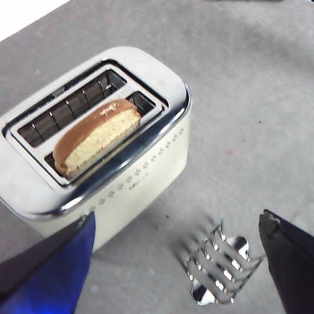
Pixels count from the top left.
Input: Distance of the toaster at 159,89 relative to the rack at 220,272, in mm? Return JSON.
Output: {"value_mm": 274}
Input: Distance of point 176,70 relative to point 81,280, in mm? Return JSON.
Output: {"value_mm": 602}
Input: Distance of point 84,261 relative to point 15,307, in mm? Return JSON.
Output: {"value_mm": 39}
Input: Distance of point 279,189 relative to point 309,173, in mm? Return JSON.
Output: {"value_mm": 63}
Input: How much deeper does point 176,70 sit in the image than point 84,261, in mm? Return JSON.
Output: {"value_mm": 556}
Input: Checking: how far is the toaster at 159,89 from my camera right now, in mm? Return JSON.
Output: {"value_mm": 419}
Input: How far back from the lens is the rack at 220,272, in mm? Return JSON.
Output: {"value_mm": 475}
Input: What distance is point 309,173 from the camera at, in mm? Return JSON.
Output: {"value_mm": 546}
